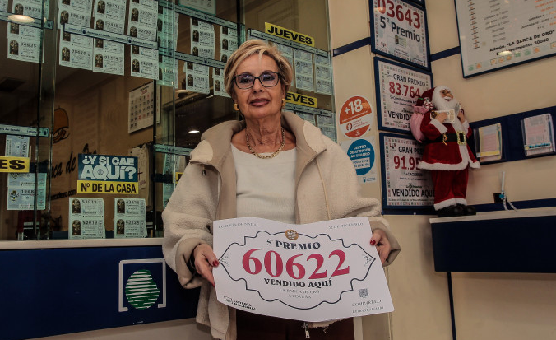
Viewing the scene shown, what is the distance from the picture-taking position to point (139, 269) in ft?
5.89

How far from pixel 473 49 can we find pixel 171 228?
255 cm

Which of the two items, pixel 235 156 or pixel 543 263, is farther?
pixel 543 263

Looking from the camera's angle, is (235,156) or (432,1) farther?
(432,1)

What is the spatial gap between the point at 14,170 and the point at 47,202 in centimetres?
18

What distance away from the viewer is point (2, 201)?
1.74 meters

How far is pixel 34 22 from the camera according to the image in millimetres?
1904

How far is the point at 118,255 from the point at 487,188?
2400 mm

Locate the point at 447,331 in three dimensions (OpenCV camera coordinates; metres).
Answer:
(1.13, 1.08, 3.02)

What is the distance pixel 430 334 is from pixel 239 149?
197 centimetres

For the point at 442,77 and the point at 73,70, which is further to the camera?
the point at 442,77

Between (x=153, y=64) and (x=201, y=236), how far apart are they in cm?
107

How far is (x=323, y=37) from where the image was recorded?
323 cm

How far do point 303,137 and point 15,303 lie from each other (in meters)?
1.15

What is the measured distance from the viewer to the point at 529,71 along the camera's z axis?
290 cm

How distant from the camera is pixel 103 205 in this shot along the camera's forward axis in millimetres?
1988

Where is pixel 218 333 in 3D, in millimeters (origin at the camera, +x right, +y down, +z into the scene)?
(-200, 547, 1509)

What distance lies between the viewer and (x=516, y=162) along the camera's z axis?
114 inches

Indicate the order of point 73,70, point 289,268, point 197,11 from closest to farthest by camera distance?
point 289,268
point 73,70
point 197,11

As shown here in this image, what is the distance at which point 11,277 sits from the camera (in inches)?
59.3

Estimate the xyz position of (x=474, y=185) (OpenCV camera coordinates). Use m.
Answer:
(1.34, 0.11, 3.09)

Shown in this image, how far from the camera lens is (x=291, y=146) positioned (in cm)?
174

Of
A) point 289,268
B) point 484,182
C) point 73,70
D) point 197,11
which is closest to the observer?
point 289,268
